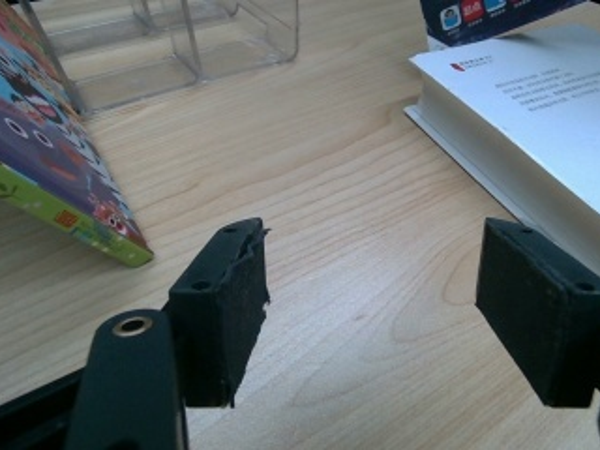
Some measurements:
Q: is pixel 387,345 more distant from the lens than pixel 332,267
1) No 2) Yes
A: 1)
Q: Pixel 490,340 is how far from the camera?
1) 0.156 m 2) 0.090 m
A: 1)
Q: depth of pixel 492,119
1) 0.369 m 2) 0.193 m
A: 2)
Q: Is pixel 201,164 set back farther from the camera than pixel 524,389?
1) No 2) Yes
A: 2)
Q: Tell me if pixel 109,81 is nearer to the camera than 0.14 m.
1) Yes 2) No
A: 2)
